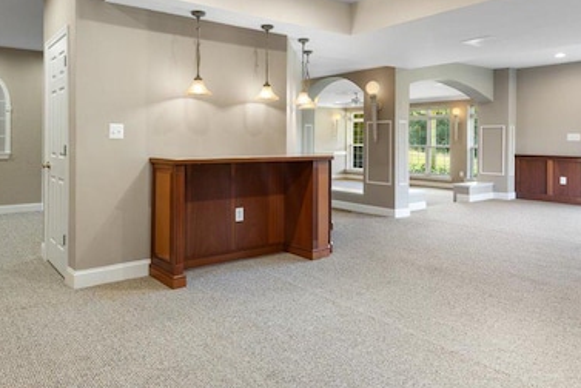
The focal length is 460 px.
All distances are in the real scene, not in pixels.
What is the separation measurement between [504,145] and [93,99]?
27.1ft

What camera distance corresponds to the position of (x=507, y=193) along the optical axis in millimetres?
9535

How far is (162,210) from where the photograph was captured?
3.85 m

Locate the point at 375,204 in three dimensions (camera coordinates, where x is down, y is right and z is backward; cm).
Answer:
(14, 137, -768)

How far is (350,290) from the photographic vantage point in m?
3.80

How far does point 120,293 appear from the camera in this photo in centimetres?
359

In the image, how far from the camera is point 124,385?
228 cm

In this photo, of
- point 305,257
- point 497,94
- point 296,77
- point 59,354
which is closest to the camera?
point 59,354

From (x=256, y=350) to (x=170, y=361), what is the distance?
48cm

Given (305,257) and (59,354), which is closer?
(59,354)

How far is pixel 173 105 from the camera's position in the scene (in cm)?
411

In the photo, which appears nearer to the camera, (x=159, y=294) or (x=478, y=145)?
(x=159, y=294)

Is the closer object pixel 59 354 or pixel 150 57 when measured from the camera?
pixel 59 354

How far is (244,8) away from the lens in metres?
3.94

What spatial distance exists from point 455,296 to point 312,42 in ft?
10.3

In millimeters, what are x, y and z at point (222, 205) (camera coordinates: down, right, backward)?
(101, -669, -4482)

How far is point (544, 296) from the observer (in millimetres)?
3744

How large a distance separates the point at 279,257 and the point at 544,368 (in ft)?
8.53

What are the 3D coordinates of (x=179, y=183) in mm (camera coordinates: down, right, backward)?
(-89, -902, -3674)

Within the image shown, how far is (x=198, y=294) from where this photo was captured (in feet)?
11.8

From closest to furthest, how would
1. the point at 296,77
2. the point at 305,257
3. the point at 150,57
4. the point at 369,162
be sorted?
1. the point at 150,57
2. the point at 305,257
3. the point at 296,77
4. the point at 369,162

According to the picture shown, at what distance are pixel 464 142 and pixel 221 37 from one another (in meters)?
8.98

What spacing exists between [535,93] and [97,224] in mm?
8587
